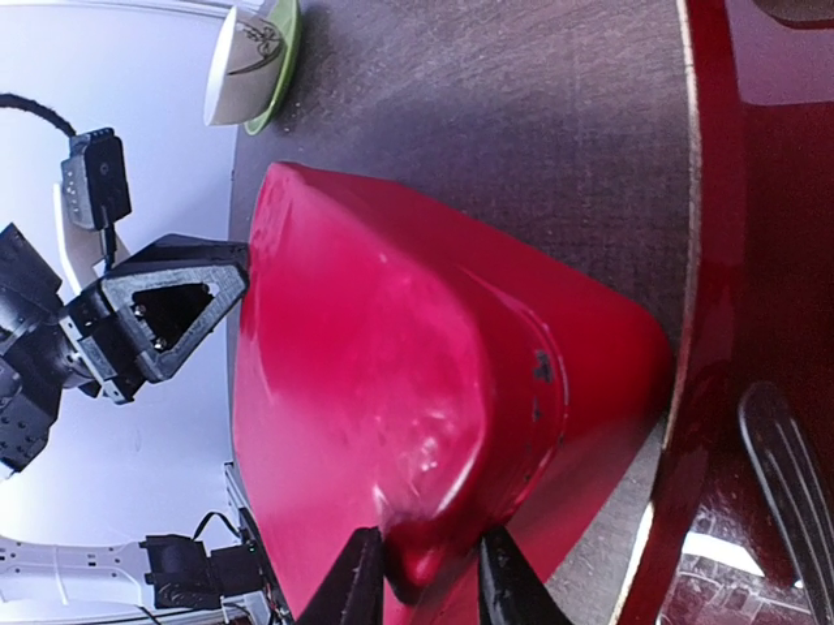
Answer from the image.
Q: Which way is the cup from the hand, and how far along each of the hand's axes in centimetres?
A: 14.5 cm to the left, 16.3 cm up, 30.0 cm forward
